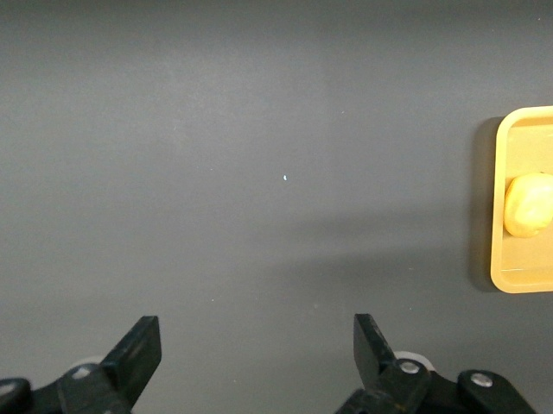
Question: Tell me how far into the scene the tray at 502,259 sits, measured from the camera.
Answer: 500 mm.

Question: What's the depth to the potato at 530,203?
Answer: About 438 mm from the camera.

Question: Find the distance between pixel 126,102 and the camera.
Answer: That's 465 mm.

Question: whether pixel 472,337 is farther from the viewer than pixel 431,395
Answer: yes

